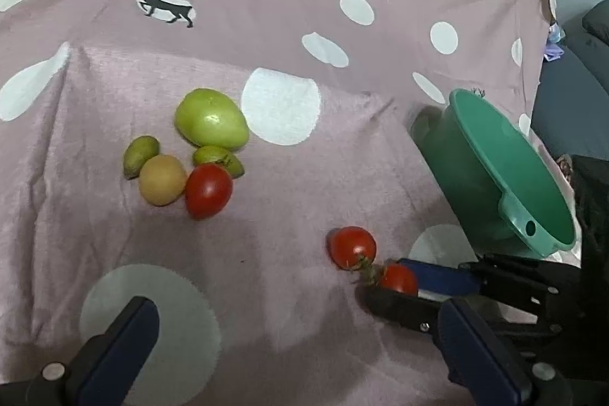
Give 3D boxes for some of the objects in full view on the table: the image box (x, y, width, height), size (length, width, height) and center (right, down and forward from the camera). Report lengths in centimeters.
- yellow round fruit: [139, 155, 48, 51], [2.5, 2.2, 1.9], [-7.7, -1.0, 16.9] cm
- green round fruit: [175, 88, 74, 62], [4.6, 2.8, 3.0], [-5.8, -4.8, 20.3] cm

